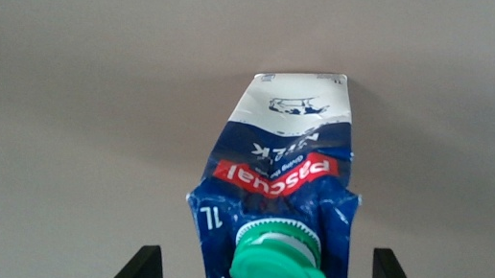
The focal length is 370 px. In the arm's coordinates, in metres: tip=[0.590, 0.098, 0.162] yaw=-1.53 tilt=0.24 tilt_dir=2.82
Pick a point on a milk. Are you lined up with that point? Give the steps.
Milk: at (281, 217)
Going straight down, the gripper lands at: (271, 258)
Error right in the image ~ 0.008 m
Error up in the image ~ 0.037 m
Image right, in the arm's axes = (cos(yaw), sin(yaw)) = (cos(-1.53), sin(-1.53)) = (0.041, -0.999)
Image up, in the arm's axes = (-sin(yaw), cos(yaw)) = (0.999, 0.041)
Move = error right * image right + error up * image up = 0.008 * (0.041, -0.999) + 0.037 * (0.999, 0.041) = (0.037, -0.006) m
New position = tip + move = (0.590, 0.098) + (0.037, -0.006) = (0.627, 0.092) m
Distance to move = sqrt(0.037**2 + (-0.006)**2) = 0.037 m
Lined up (within 0.02 m)? 0.037 >= 0.02, so no
